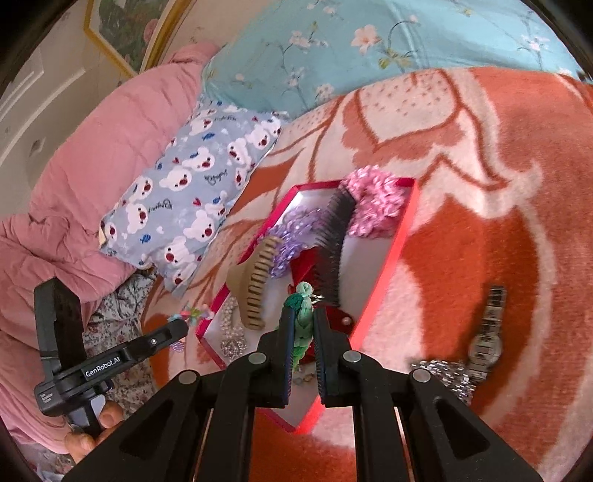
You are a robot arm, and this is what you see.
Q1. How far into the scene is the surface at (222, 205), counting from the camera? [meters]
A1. I'd say 0.510 m.

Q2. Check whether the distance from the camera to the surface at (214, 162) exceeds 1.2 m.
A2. no

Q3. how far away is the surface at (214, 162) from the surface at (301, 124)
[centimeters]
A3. Roughly 23.5 cm in a straight line.

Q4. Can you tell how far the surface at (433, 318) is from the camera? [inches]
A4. Somewhere near 6.7 in.

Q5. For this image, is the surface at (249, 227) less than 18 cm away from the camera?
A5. no

